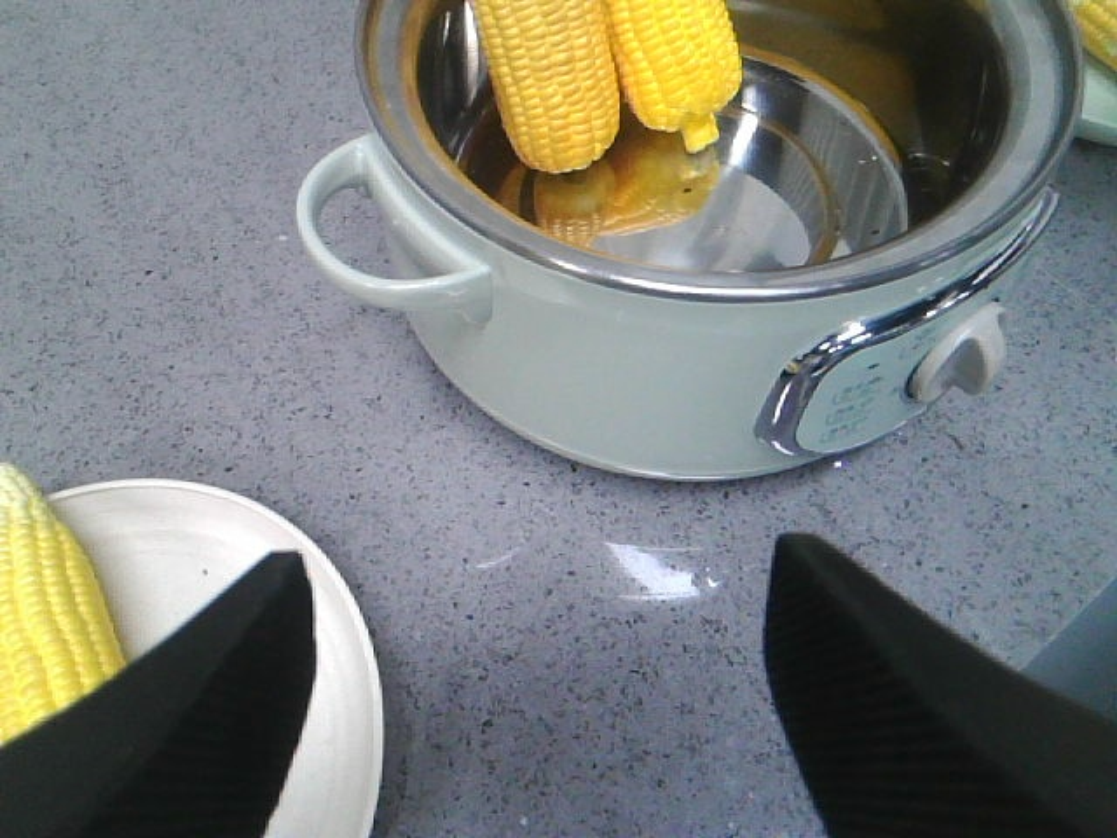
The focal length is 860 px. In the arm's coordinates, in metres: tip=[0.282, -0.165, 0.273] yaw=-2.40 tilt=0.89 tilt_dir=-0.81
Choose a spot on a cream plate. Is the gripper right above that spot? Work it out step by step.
Cream plate: at (168, 542)
Spot straight below the gripper: (543, 764)
Gap right in the picture ≈ -0.143 m
Gap up in the picture ≈ 0.078 m
Picture right, in the arm's axes = (cos(yaw), sin(yaw)) = (cos(-2.40), sin(-2.40)) = (-0.737, -0.675)
Picture up, in the arm's axes = (-sin(yaw), cos(yaw)) = (0.675, -0.737)
Move = gap right × picture right + gap up × picture up = -0.143 × (-0.737, -0.675) + 0.078 × (0.675, -0.737) = (0.158, 0.039) m
Target = tip + move = (0.282, -0.165) + (0.158, 0.039) = (0.440, -0.126) m
Length of the move = √(0.158² + 0.039²) = 0.163 m
Lined up (within 0.02 m)? 0.163 ≥ 0.02, so no
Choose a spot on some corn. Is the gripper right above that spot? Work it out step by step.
Corn: at (60, 650)
Spot straight below the gripper: (543, 764)
Gap right in the picture ≈ -0.152 m
Gap up in the picture ≈ 0.029 m
Picture right, in the arm's axes = (cos(yaw), sin(yaw)) = (cos(-2.40), sin(-2.40)) = (-0.737, -0.675)
Picture up, in the arm's axes = (-sin(yaw), cos(yaw)) = (0.675, -0.737)
Move = gap right × picture right + gap up × picture up = -0.152 × (-0.737, -0.675) + 0.029 × (0.675, -0.737) = (0.132, 0.081) m
Target = tip + move = (0.282, -0.165) + (0.132, 0.081) = (0.414, -0.084) m
Length of the move = √(0.132² + 0.081²) = 0.155 m
Lined up (within 0.02 m)? 0.155 ≥ 0.02, so no
